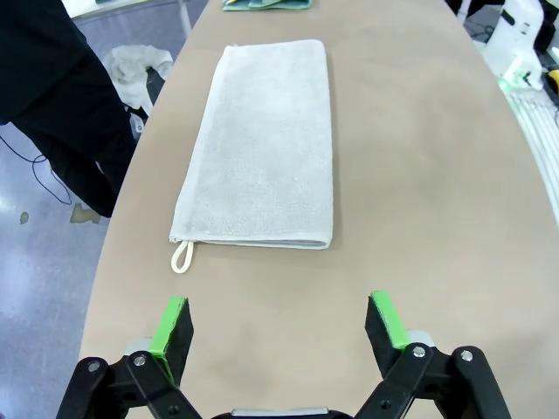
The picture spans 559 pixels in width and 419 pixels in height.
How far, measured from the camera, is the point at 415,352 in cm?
9.2

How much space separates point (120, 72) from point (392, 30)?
3.632ft

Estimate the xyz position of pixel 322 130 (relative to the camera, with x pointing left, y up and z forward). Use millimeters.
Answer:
(-58, 111, 401)

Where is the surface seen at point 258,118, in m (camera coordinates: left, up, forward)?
(0.027, 0.132, 0.418)

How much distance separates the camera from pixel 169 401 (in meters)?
0.074

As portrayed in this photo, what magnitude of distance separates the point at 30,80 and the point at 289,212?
2.102ft

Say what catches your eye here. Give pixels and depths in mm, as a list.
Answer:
- white towel (262, 148): 393 mm

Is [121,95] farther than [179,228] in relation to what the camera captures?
Yes

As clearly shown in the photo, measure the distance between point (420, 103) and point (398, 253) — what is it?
251 mm

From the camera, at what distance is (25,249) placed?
1.322 metres

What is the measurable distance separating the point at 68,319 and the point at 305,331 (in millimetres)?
1349

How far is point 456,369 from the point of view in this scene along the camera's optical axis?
82mm

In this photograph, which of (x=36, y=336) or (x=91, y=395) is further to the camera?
(x=36, y=336)

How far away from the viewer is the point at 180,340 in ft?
0.380

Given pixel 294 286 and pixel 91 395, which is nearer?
pixel 91 395

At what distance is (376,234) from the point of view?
0.334 metres

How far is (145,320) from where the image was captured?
29.9cm

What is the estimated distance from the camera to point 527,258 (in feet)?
1.007
